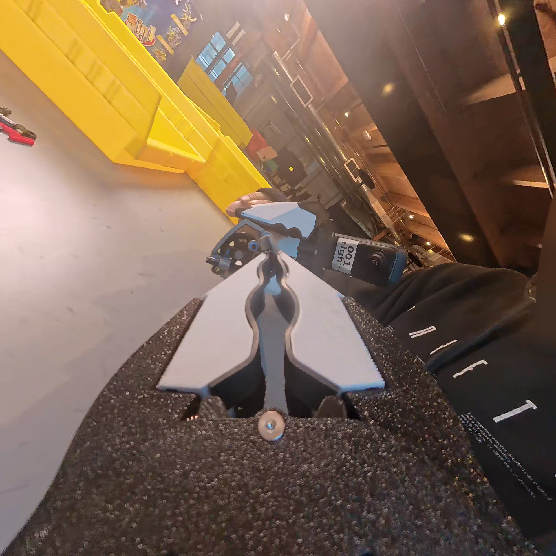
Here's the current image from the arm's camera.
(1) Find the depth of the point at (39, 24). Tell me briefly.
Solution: Looks like 0.236 m.
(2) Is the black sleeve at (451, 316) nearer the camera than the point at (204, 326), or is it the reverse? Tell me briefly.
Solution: Going with the point at (204, 326).
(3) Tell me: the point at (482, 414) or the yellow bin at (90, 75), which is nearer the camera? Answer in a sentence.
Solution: That's the point at (482, 414).
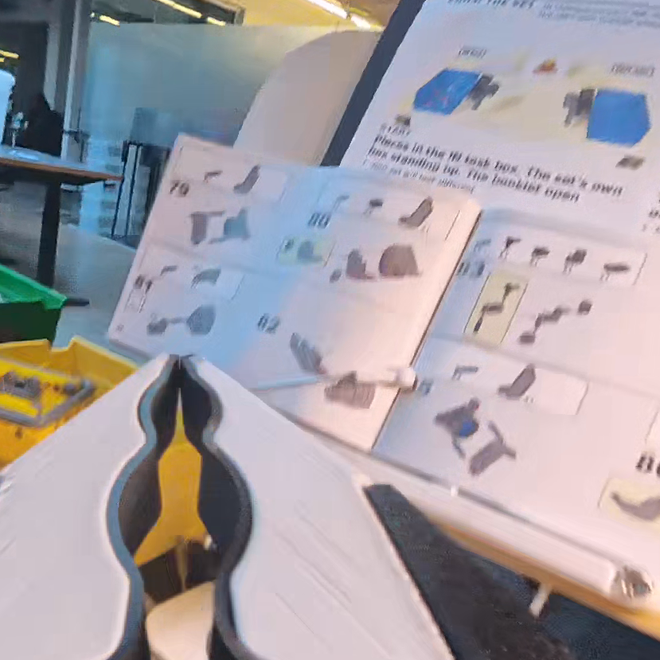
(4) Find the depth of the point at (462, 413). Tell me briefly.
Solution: Looks like 0.302 m.
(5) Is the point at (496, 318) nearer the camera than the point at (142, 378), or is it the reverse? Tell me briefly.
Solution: Going with the point at (142, 378).
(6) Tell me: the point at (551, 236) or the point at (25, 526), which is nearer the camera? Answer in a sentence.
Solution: That's the point at (25, 526).
